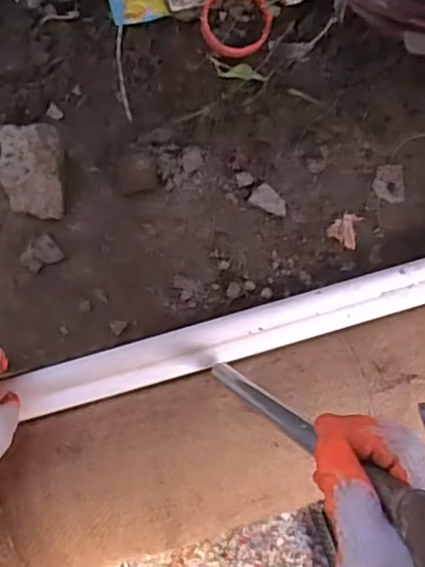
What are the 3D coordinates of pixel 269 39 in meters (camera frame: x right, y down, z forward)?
(0.061, -0.265, 0.692)

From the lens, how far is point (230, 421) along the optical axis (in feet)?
2.008

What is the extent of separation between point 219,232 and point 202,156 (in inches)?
3.51

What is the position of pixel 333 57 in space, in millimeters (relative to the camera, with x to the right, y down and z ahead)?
(136, -256, 726)

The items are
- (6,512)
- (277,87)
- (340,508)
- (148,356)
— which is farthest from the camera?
(277,87)

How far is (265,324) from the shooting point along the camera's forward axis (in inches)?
25.55

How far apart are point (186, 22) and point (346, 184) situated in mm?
257

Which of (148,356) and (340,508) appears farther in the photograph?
(148,356)

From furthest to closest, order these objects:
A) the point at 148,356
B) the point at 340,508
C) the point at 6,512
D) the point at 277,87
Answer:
the point at 277,87 → the point at 148,356 → the point at 6,512 → the point at 340,508

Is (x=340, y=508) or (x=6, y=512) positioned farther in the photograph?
(x=6, y=512)

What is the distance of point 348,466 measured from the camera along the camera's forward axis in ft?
1.245

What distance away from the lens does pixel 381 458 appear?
15.26 inches

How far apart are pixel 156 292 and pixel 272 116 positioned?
248 millimetres

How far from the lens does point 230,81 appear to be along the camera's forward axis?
0.703 meters

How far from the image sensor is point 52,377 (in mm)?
633

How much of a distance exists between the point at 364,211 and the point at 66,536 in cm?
45.7

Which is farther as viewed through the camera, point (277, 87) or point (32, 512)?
point (277, 87)

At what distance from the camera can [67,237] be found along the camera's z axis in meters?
0.671

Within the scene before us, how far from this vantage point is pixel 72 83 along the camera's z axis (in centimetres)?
71.8

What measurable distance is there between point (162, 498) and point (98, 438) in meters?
0.086

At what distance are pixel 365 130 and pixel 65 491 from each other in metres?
0.506

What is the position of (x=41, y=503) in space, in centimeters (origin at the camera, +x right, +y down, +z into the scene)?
(-16.5, 21.2, 59.1)

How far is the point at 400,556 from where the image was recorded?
0.346 metres
